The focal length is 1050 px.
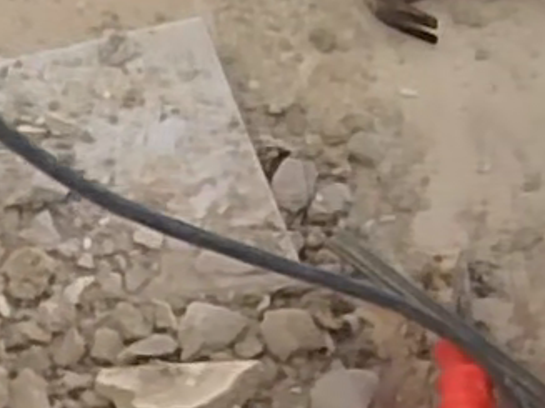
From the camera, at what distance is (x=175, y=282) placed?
642mm

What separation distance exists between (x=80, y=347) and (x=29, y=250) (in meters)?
0.069

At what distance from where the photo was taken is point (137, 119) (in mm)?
722

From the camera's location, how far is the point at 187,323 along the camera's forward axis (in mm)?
608

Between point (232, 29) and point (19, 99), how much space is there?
17.0 centimetres

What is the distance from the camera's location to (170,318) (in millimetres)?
619

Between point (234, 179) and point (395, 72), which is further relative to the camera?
point (395, 72)

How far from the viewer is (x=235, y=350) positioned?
608mm

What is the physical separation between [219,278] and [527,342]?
19.2 cm

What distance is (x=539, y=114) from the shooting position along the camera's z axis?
2.394ft

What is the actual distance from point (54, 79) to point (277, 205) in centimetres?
18.9

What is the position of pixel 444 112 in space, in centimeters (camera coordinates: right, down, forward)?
(12.3, -6.5, 74.0)

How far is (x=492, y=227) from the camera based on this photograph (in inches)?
27.08

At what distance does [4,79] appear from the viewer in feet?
2.426

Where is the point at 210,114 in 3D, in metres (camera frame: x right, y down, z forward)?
(-0.042, -0.062, 0.718)

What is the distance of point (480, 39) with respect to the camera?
76.9 centimetres

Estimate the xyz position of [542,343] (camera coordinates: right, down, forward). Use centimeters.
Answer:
(16.5, 8.6, 63.7)

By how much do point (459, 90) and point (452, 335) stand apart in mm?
228

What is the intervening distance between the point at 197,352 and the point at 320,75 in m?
0.257
